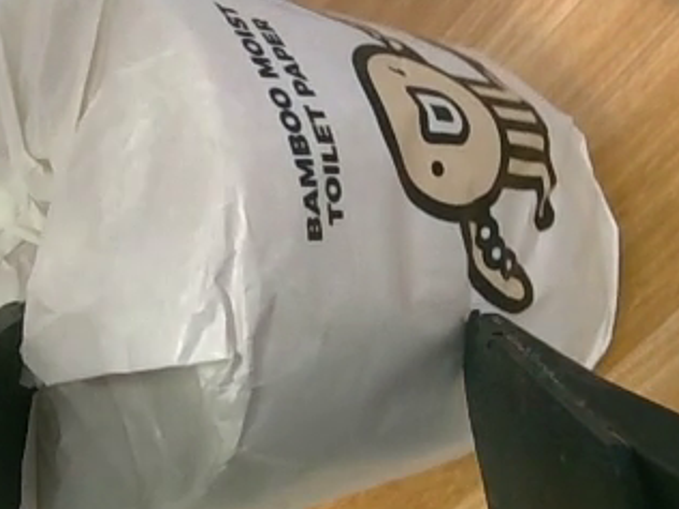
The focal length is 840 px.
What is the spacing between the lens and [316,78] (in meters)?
0.136

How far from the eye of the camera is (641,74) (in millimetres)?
204

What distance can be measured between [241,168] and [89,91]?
0.032 metres

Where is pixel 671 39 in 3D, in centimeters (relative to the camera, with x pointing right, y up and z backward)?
(7.7, 5.0, -20.1)

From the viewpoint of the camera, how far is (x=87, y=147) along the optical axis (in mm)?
128

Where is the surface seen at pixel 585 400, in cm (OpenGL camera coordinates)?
(2.9, -1.8, -10.4)

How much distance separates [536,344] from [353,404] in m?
0.029

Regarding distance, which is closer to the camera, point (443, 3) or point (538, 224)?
point (538, 224)

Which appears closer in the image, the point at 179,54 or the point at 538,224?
the point at 179,54

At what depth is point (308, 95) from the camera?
5.19 inches

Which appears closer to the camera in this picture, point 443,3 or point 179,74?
point 179,74

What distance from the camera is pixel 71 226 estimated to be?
12.6cm

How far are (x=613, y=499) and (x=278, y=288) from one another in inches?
1.94

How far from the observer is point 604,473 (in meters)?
0.092

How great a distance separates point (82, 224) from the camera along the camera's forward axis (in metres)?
0.125

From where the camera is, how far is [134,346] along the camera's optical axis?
4.59 inches
